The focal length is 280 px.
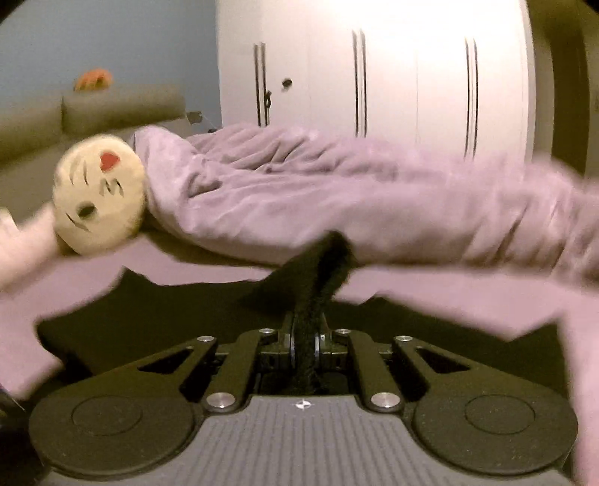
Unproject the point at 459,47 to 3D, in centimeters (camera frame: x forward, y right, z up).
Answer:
(132.3, 108.4, 142.8)

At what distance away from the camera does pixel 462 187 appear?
43.5cm

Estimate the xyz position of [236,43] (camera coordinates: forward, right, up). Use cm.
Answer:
(186.4, -57.8, 180.7)

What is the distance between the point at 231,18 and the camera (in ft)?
5.756

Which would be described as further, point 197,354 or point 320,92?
point 320,92

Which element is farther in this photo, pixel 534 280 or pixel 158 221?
pixel 158 221

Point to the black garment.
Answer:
[318,269]

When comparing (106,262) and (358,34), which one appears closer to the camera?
(106,262)

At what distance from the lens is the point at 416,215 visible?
0.419 meters

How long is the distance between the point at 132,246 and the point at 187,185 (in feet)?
0.699

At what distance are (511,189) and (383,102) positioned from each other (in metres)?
1.637

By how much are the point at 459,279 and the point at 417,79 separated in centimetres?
179.5

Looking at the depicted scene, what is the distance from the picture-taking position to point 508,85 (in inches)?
50.60

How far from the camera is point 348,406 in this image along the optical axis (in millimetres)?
55

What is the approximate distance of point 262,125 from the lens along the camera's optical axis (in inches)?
83.60

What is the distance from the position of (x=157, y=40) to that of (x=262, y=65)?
2.956ft

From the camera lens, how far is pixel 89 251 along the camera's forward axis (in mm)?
529

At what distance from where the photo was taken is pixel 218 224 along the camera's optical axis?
1.525ft
